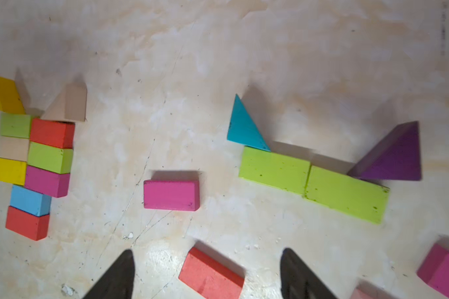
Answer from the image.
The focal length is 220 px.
<question>For someone standing opposite the camera and facing it, is the magenta block at (48, 182) to their right or left of the skewed magenta brick at (166, 195)?</question>
<answer>right</answer>
<question>Copying the photo's arrangement of the skewed magenta brick at (166, 195) and the magenta block at (48, 182) onto a shelf, which side would the skewed magenta brick at (166, 195) occupy, left or right?</question>
<answer>right</answer>
